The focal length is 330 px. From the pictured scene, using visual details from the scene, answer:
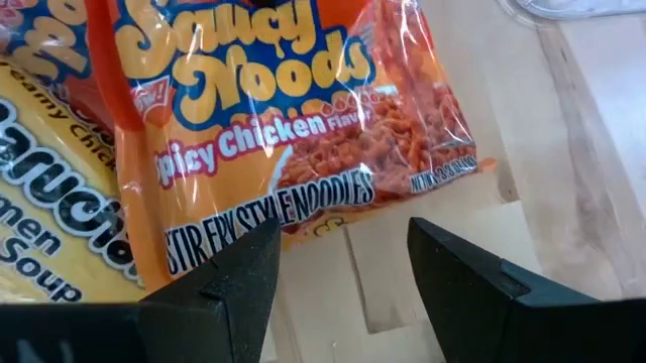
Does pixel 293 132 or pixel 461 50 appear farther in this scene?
pixel 461 50

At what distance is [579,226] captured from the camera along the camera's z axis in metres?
0.157

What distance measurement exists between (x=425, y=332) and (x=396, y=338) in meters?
0.014

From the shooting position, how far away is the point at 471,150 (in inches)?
5.26

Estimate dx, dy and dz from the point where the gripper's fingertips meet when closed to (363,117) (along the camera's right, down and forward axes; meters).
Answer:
(0.005, -0.041, 0.007)

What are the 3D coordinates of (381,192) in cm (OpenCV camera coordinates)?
(2.1, 0.4, 11.4)

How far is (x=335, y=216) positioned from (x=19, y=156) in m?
0.100

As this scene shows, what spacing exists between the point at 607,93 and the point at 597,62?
0.055ft

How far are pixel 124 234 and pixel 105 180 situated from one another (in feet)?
0.060

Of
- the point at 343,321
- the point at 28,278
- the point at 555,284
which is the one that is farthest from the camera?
the point at 343,321

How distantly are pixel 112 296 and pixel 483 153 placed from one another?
0.164 metres

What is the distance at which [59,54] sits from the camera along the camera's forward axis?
110mm

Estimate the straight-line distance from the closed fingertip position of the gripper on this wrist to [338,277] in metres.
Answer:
0.052

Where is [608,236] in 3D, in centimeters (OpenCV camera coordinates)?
(13.8, 2.7, 15.7)

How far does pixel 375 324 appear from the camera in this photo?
152 millimetres

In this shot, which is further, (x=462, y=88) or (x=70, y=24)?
(x=462, y=88)

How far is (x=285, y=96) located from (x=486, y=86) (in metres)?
0.110

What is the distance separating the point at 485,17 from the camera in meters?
0.167

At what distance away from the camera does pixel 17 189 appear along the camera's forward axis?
9.9 centimetres

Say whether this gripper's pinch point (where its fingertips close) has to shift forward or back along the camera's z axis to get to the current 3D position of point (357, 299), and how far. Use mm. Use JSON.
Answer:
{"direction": "forward", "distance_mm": 44}

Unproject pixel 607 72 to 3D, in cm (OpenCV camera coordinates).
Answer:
(14.5, -5.5, 16.5)

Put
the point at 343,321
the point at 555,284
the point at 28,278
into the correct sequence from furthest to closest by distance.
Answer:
the point at 343,321
the point at 28,278
the point at 555,284

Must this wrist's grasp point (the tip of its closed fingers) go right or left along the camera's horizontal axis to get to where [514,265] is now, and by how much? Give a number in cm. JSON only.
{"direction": "right", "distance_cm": 3.2}

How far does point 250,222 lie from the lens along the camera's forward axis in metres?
0.102

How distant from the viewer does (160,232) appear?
4.00 inches

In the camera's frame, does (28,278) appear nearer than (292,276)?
Yes

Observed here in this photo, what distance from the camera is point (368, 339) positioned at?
151 millimetres
